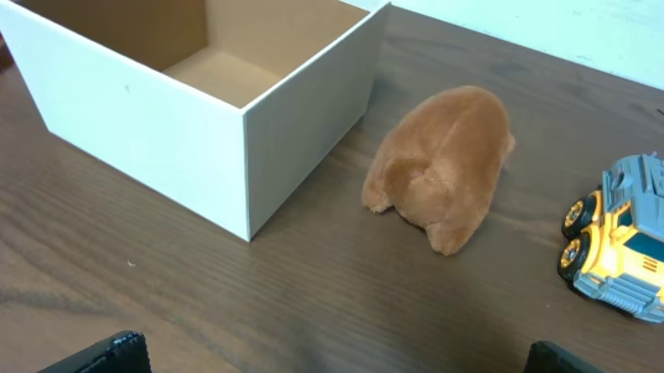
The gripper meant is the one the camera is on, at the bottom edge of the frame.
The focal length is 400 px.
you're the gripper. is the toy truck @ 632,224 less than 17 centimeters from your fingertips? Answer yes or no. No
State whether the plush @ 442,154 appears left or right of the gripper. right
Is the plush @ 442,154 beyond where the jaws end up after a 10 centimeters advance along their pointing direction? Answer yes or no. Yes
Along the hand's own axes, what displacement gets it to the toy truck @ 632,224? Right 17.8 centimeters, down 3.0 centimeters and forward 14.5 centimeters
